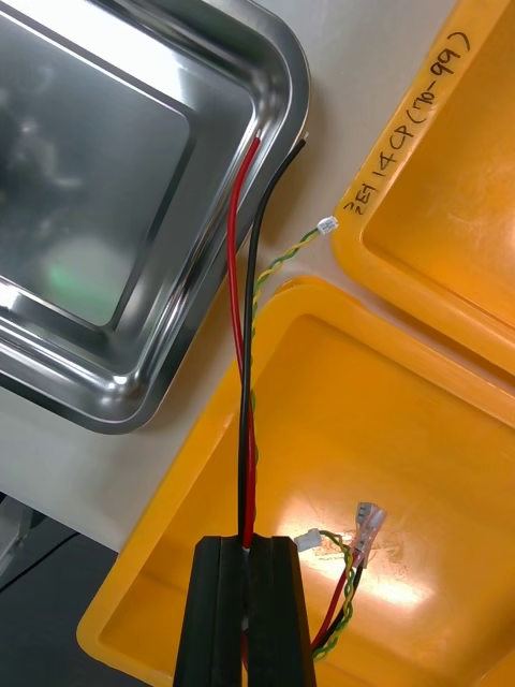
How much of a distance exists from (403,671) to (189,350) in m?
0.346

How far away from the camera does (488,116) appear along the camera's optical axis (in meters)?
0.228

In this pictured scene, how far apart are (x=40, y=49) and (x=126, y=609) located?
377mm

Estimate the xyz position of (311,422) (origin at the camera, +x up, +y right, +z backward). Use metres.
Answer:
(-0.055, 0.044, -0.295)

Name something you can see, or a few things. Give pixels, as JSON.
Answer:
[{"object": "twisted yellow-green strand", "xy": [293, 251]}]

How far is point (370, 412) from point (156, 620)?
0.232 m

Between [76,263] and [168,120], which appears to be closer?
[168,120]

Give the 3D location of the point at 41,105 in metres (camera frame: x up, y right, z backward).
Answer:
(0.140, -0.122, -0.247)

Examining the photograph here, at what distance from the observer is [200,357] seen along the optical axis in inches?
11.43

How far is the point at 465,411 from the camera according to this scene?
0.925 feet

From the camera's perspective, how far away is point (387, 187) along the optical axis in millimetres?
183

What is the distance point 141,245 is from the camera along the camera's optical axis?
268 millimetres

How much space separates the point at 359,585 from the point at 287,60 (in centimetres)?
36.5

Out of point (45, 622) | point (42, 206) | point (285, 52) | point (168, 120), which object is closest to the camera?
point (285, 52)

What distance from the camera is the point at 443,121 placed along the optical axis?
23.1 centimetres

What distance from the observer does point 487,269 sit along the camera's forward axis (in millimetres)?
253

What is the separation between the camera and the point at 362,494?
0.310 meters

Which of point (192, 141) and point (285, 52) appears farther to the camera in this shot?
point (192, 141)
